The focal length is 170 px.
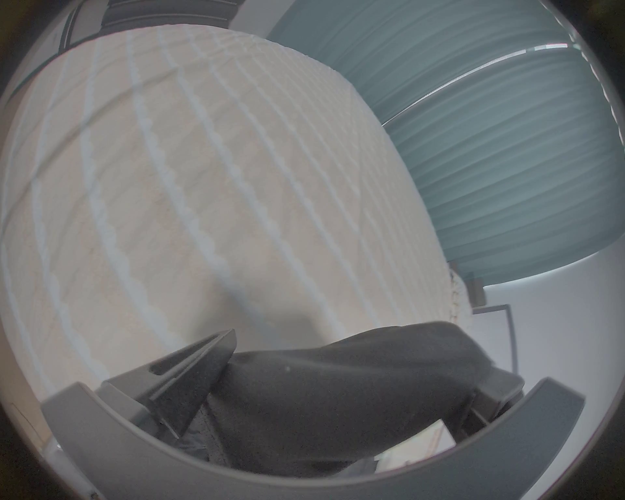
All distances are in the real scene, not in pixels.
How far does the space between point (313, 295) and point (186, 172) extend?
0.21m

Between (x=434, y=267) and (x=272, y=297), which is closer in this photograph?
(x=272, y=297)

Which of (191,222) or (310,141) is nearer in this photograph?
(191,222)

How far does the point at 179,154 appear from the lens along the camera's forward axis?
0.469ft

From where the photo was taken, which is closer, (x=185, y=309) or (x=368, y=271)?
(x=185, y=309)

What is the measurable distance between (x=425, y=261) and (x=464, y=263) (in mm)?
1144

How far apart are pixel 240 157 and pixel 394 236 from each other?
408 millimetres

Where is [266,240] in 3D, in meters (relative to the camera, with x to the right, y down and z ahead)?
(-0.053, -0.011, 0.192)

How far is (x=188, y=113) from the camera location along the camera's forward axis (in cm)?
15.3

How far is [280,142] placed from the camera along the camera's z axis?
24.5cm

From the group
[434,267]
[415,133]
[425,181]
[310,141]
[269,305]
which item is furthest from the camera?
[425,181]

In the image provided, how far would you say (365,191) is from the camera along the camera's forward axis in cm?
38.9

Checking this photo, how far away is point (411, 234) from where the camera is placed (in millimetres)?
562

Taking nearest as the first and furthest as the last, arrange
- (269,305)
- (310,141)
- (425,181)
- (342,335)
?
(269,305) < (342,335) < (310,141) < (425,181)

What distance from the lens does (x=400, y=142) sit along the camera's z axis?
1091 mm

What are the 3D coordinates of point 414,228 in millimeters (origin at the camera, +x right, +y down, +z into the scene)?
(408, -87, 607)

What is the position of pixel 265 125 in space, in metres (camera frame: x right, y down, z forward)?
(-0.076, -0.204, 0.233)

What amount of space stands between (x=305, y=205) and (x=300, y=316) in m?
0.15

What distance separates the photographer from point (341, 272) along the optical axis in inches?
10.27

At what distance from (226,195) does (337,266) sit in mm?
182

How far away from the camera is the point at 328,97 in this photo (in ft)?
1.47

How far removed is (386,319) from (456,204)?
1339mm

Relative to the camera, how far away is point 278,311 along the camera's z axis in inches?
7.10
